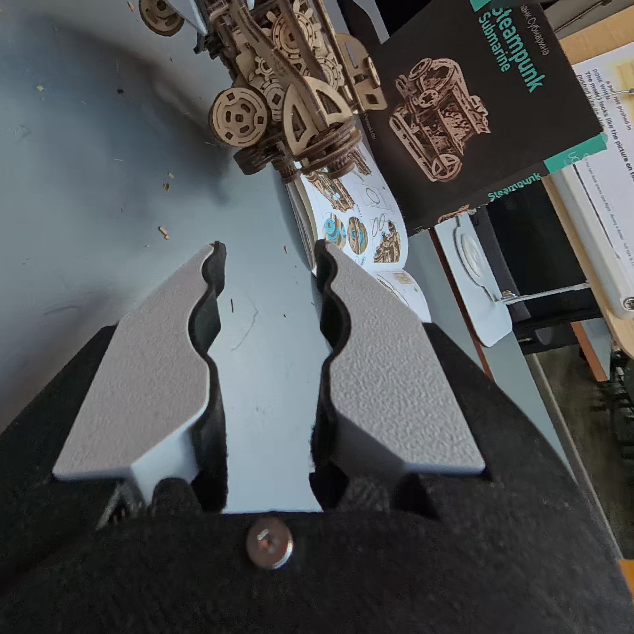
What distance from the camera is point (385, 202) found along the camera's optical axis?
1.139 feet

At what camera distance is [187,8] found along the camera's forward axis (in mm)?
131

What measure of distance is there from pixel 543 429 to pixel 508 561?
1.871ft

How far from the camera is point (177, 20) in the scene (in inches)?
6.15

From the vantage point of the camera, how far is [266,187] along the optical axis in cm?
24.9

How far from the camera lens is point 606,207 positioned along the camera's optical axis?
1.253ft

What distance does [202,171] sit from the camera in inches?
8.15

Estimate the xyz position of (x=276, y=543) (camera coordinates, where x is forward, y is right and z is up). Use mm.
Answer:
(55, -6, -30)

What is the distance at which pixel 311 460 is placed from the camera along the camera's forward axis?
21.5cm

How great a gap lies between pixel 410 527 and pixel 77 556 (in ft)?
0.14

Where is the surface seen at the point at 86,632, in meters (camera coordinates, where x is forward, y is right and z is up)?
(0.044, -0.026, -0.035)

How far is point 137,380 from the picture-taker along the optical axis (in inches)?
3.03

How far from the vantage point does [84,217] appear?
148mm

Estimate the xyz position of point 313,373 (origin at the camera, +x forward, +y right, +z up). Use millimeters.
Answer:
(235, -4, -32)
